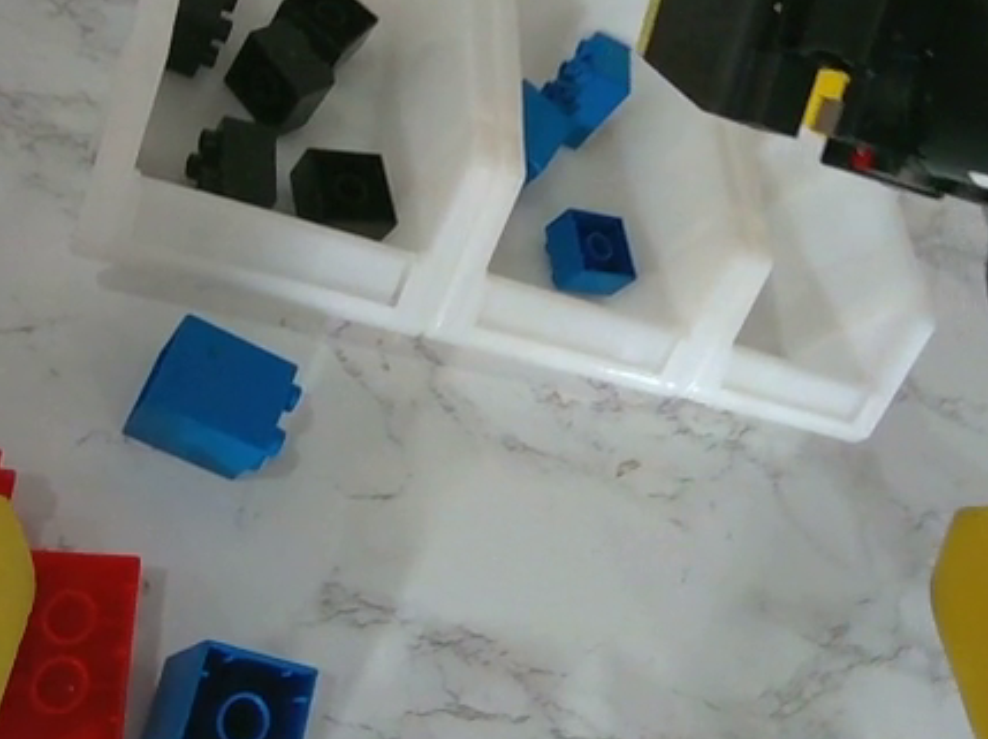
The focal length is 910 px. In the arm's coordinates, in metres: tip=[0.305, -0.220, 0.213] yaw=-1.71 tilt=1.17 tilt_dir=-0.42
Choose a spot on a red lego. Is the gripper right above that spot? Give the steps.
Red lego: pixel (63, 707)
Where the gripper would land: (92, 710)
Gap right in the picture ≈ -0.007 m
Gap up in the picture ≈ 0.000 m
Picture right, in the arm's axes = (cos(yaw), sin(yaw)) = (cos(-1.71), sin(-1.71)) = (-0.139, -0.990)
Picture up, in the arm's axes = (-sin(yaw), cos(yaw)) = (0.990, -0.139)
Move = gap right × picture right + gap up × picture up = -0.007 × (-0.139, -0.990) + 0.000 × (0.990, -0.139) = (0.001, 0.007) m
Goal = tip + move = (0.305, -0.220) + (0.001, 0.007) = (0.306, -0.213) m
Distance to move = √(0.001² + 0.007²) = 0.007 m
Lined up (within 0.02 m)? 0.007 < 0.02, so yes
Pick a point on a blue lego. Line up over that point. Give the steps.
Blue lego: pixel (231, 707)
Where the gripper would land: (92, 710)
Gap right in the picture ≈ 0.030 m
Gap up in the picture ≈ 0.002 m
Picture right, in the arm's axes = (cos(yaw), sin(yaw)) = (cos(-1.71), sin(-1.71)) = (-0.139, -0.990)
Picture up, in the arm's axes = (-sin(yaw), cos(yaw)) = (0.990, -0.139)
Move = gap right × picture right + gap up × picture up = 0.030 × (-0.139, -0.990) + 0.002 × (0.990, -0.139) = (-0.002, -0.030) m
Goal = tip + move = (0.305, -0.220) + (-0.002, -0.030) = (0.303, -0.250) m
Distance to move = √((-0.002)² + (-0.030)²) = 0.030 m
Already lined up (within 0.02 m)? 0.030 ≥ 0.02, so no
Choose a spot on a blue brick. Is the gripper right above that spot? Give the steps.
Blue brick: pixel (590, 249)
Where the gripper would land: (92, 710)
Gap right in the picture ≈ 0.162 m
Gap up in the picture ≈ 0.193 m
Picture right, in the arm's axes = (cos(yaw), sin(yaw)) = (cos(-1.71), sin(-1.71)) = (-0.139, -0.990)
Picture up, in the arm's axes = (-sin(yaw), cos(yaw)) = (0.990, -0.139)
Move = gap right × picture right + gap up × picture up = 0.162 × (-0.139, -0.990) + 0.193 × (0.990, -0.139) = (0.169, -0.187) m
Goal = tip + move = (0.305, -0.220) + (0.169, -0.187) = (0.474, -0.407) m
Distance to move = √(0.169² + (-0.187)²) = 0.252 m
Lined up (within 0.02 m)? 0.252 ≥ 0.02, so no
